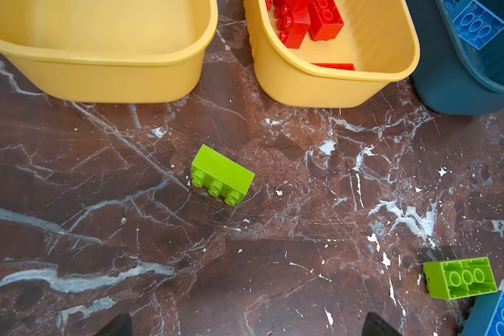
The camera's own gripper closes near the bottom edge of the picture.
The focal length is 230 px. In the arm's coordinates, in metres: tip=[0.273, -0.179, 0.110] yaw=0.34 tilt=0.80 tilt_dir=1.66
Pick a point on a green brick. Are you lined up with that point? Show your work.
Green brick: pixel (459, 278)
Spot straight below the gripper: (212, 302)
Gap right in the image ≈ 0.235 m
Gap up in the image ≈ 0.014 m
Image right, in the arm's axes = (cos(yaw), sin(yaw)) = (cos(0.34), sin(0.34)) = (0.943, 0.333)
Image up, in the arm's axes = (-sin(yaw), cos(yaw)) = (-0.333, 0.943)
Move = gap right · image right + gap up · image up = 0.235 · (0.943, 0.333) + 0.014 · (-0.333, 0.943) = (0.217, 0.091) m
New position = tip + move = (0.273, -0.179) + (0.217, 0.091) = (0.490, -0.088) m
Distance to move = √(0.217² + 0.091²) = 0.235 m
Lined up (within 0.02 m)? 0.235 ≥ 0.02, so no
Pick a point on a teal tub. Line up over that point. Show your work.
Teal tub: pixel (473, 95)
Spot straight below the gripper: (212, 302)
Gap right in the image ≈ 0.281 m
Gap up in the image ≈ 0.198 m
Image right, in the arm's axes = (cos(yaw), sin(yaw)) = (cos(0.34), sin(0.34)) = (0.943, 0.333)
Image up, in the arm's axes = (-sin(yaw), cos(yaw)) = (-0.333, 0.943)
Move = gap right · image right + gap up · image up = 0.281 · (0.943, 0.333) + 0.198 · (-0.333, 0.943) = (0.199, 0.280) m
New position = tip + move = (0.273, -0.179) + (0.199, 0.280) = (0.472, 0.101) m
Distance to move = √(0.199² + 0.280²) = 0.344 m
Already lined up (within 0.02 m)? 0.344 ≥ 0.02, so no
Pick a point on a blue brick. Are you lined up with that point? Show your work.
Blue brick: pixel (491, 334)
Spot straight below the gripper: (212, 302)
Gap right in the image ≈ 0.263 m
Gap up in the image ≈ -0.034 m
Image right, in the arm's axes = (cos(yaw), sin(yaw)) = (cos(0.34), sin(0.34)) = (0.943, 0.333)
Image up, in the arm's axes = (-sin(yaw), cos(yaw)) = (-0.333, 0.943)
Move = gap right · image right + gap up · image up = 0.263 · (0.943, 0.333) + (-0.034) · (-0.333, 0.943) = (0.259, 0.056) m
New position = tip + move = (0.273, -0.179) + (0.259, 0.056) = (0.532, -0.123) m
Distance to move = √(0.259² + 0.056²) = 0.265 m
Lined up (within 0.02 m)? 0.265 ≥ 0.02, so no
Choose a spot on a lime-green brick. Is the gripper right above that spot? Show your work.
Lime-green brick: pixel (220, 175)
Spot straight below the gripper: (212, 302)
Gap right in the image ≈ -0.001 m
Gap up in the image ≈ 0.090 m
Image right, in the arm's axes = (cos(yaw), sin(yaw)) = (cos(0.34), sin(0.34)) = (0.943, 0.333)
Image up, in the arm's axes = (-sin(yaw), cos(yaw)) = (-0.333, 0.943)
Move = gap right · image right + gap up · image up = -0.001 · (0.943, 0.333) + 0.090 · (-0.333, 0.943) = (-0.031, 0.085) m
New position = tip + move = (0.273, -0.179) + (-0.031, 0.085) = (0.242, -0.094) m
Distance to move = √((-0.031)² + 0.085²) = 0.090 m
Lined up (within 0.02 m)? 0.090 ≥ 0.02, so no
